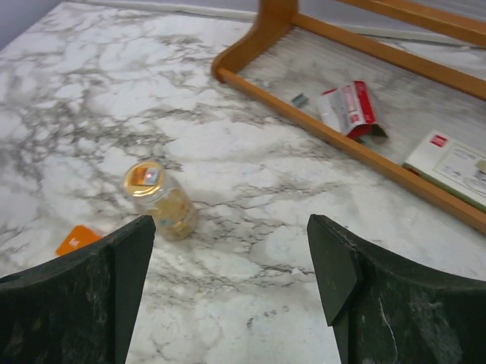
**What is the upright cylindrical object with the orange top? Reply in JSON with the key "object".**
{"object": "small container"}

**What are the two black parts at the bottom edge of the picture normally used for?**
They are gripper fingers, used for grasping and holding objects.

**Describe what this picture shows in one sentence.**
A gripper's view of a marble-patterned surface with a few small items on it and a wooden frame toward the back.

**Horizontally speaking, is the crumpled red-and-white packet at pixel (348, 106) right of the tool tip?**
yep

